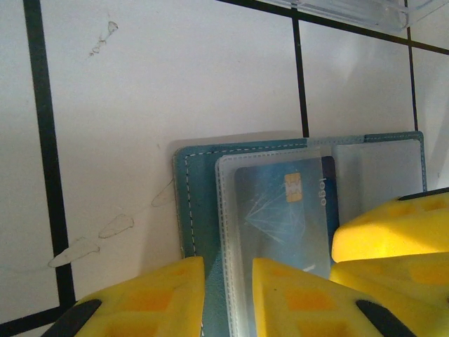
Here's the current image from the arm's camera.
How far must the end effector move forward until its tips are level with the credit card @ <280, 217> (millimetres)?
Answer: Something like 19 mm.
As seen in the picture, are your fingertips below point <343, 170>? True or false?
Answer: True.
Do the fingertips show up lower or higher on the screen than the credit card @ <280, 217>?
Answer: In the picture, the fingertips appear lower than the credit card @ <280, 217>.
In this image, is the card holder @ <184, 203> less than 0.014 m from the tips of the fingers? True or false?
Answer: False.
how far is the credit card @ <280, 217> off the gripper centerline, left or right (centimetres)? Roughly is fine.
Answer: Around 2 cm to the right.
